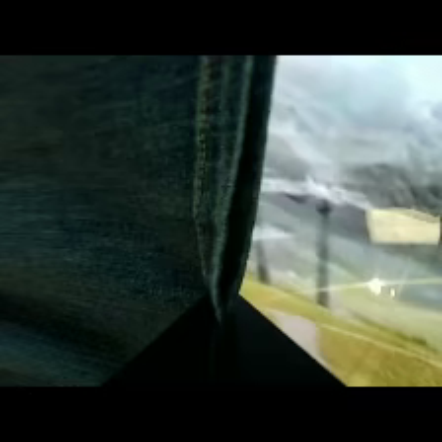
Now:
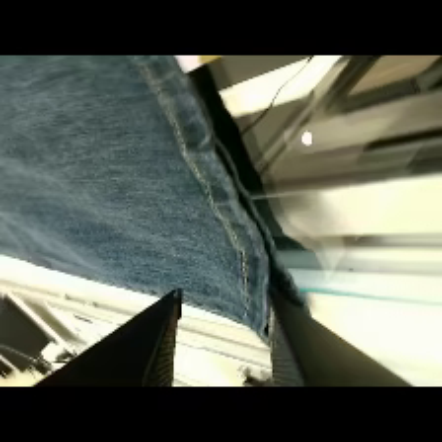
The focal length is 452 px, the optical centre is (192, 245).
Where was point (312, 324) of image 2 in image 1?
on the gripper
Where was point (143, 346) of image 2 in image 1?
on the gripper
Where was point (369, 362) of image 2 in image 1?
on the gripper
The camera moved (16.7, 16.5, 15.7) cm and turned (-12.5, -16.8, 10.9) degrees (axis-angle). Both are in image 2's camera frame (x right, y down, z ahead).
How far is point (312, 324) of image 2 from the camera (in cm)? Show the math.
Match in image 1: it moves with the camera, so can't triangulate
Depth by eye ≈ 14.0 cm
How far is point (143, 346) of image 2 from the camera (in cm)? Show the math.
Match in image 1: it moves with the camera, so can't triangulate
Depth by eye ≈ 12.4 cm
